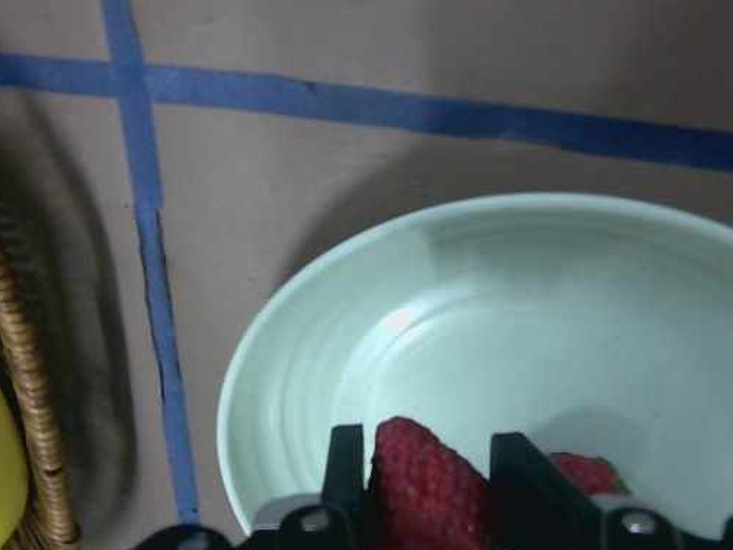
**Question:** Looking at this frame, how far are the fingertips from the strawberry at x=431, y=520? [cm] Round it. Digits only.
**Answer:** 3

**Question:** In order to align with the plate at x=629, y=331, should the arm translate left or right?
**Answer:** right

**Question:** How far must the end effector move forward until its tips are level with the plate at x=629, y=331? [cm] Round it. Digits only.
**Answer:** 3

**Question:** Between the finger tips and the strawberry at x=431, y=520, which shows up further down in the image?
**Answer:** the strawberry at x=431, y=520

